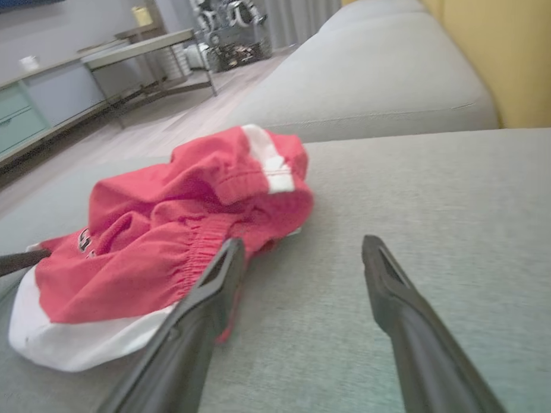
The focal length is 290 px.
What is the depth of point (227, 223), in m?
0.188
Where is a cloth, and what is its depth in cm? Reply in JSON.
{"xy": [98, 295], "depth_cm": 16.2}
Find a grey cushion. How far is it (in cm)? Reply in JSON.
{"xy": [378, 79], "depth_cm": 57.9}
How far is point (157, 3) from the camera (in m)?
2.973
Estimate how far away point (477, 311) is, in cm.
15.9
